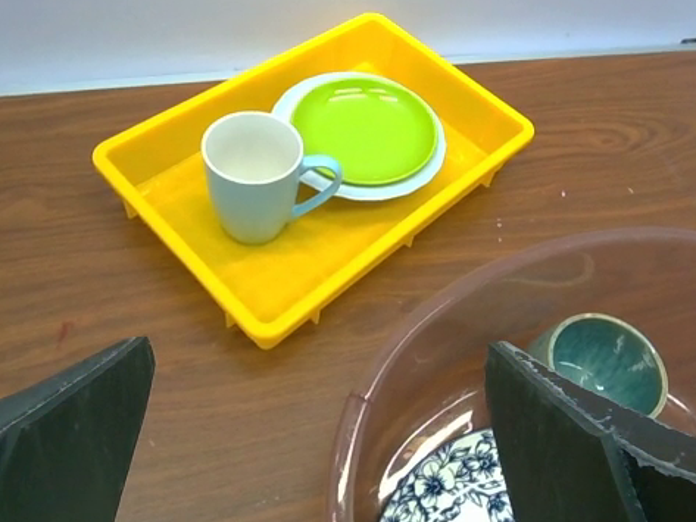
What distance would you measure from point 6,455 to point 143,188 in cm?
50.8

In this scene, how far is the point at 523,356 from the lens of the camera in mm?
127

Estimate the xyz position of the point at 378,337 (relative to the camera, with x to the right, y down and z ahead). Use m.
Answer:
(0.027, 0.068, 0.513)

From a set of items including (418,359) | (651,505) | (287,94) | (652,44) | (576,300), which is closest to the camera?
(651,505)

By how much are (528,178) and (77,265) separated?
0.47 m

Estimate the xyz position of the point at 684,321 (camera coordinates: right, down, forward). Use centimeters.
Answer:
(28.0, 5.0, 47.2)

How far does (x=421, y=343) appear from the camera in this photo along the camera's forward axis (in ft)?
1.19

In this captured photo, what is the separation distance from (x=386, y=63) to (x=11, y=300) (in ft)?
1.55

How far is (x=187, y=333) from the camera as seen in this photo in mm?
492

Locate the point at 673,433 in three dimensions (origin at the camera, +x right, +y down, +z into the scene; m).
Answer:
(0.050, 0.027, 0.088)

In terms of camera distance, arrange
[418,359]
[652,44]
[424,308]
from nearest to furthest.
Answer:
[424,308], [418,359], [652,44]

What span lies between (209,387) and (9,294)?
194 millimetres

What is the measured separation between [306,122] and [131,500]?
37.8 cm

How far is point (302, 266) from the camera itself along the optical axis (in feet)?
1.76

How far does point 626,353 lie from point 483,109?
0.982 ft

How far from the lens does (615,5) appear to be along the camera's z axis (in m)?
0.77

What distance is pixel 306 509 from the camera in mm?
428

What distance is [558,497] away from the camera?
0.322 feet

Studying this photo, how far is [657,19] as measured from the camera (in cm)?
81.2

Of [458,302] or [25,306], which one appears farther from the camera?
[25,306]

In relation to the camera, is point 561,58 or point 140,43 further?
point 561,58

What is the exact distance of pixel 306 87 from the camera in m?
0.61

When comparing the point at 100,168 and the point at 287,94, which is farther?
the point at 287,94
